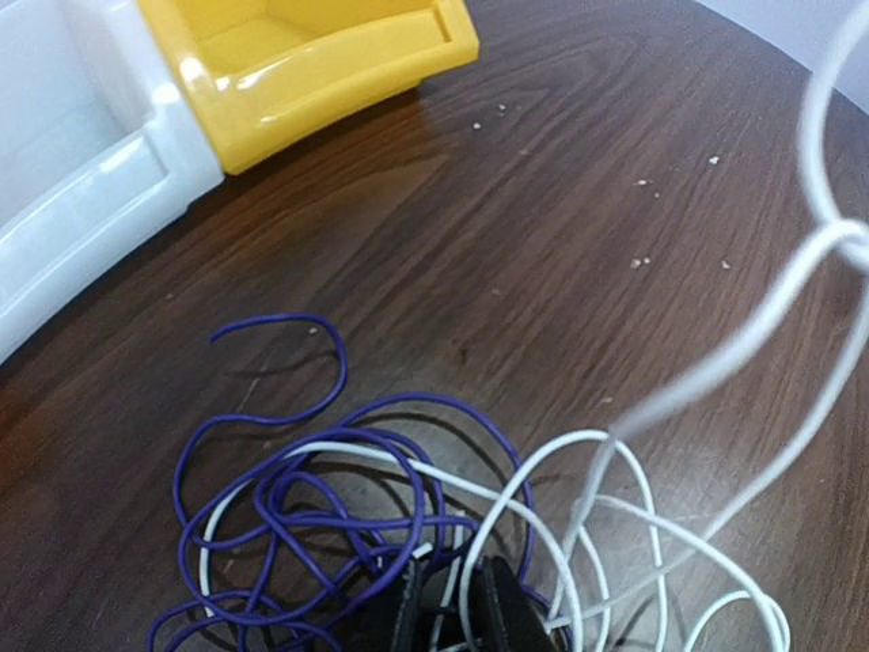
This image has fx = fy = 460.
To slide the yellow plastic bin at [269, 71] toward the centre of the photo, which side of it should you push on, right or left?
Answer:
left
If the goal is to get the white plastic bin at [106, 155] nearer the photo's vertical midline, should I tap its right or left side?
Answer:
left
